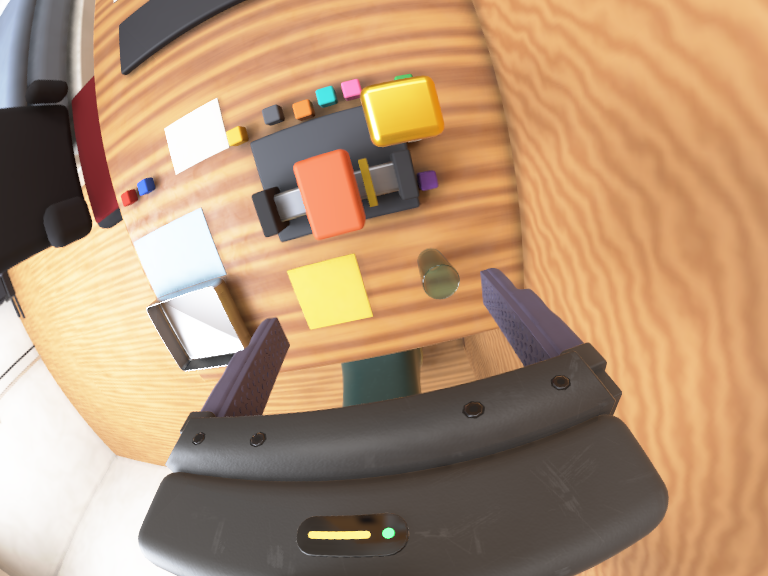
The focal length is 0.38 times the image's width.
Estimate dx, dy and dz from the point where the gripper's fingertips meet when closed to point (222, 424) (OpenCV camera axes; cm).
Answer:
(-4.2, 2.5, -8.7)

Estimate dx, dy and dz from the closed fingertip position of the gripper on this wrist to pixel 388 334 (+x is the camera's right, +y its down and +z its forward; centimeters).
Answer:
(1.1, 8.0, 41.8)

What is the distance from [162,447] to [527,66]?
3.69m

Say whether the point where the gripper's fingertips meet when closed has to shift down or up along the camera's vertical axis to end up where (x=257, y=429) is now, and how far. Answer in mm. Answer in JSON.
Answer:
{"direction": "down", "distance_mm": 23}

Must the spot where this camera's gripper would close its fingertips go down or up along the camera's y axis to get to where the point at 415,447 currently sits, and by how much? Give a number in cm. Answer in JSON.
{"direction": "down", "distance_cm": 1.9}

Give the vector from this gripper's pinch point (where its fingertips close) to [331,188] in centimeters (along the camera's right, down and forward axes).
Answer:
(-6.2, -13.5, 18.8)

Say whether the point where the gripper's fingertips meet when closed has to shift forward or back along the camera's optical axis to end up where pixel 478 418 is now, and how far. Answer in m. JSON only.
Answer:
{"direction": "back", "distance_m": 0.100}

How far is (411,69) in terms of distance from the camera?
36.8 centimetres

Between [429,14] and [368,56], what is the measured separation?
13.4cm

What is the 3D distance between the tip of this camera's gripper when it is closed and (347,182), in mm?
237

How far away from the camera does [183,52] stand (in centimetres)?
31.6

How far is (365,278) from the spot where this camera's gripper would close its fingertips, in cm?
36.9

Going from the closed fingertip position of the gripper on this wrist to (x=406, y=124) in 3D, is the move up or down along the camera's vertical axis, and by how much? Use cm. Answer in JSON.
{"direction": "up", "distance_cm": 12.5}

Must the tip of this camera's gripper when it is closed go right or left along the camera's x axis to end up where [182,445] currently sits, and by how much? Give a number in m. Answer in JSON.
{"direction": "left", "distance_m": 0.053}

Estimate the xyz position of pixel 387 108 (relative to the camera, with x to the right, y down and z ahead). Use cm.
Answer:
(0.2, -12.3, 17.3)

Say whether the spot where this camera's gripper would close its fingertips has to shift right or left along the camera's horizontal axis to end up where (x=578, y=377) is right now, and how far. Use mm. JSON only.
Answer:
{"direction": "right", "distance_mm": 46}

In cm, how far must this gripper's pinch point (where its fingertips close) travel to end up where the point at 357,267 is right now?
36.0

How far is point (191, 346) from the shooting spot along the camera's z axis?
0.58 m

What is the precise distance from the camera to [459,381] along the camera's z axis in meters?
1.65

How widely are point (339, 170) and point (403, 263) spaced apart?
0.22 metres
